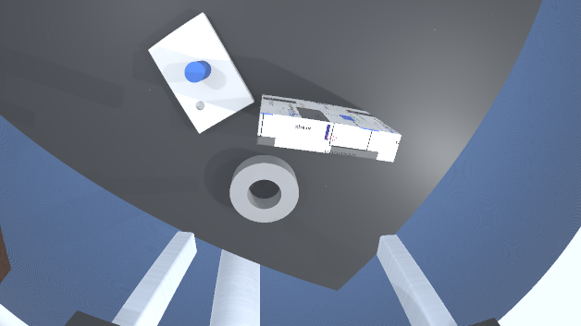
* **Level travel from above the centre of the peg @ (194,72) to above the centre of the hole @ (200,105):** 0.031 meters
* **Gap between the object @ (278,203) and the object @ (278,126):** 0.035 meters
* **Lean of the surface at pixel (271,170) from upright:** 90°
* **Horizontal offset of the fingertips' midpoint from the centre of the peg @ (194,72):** 0.109 meters
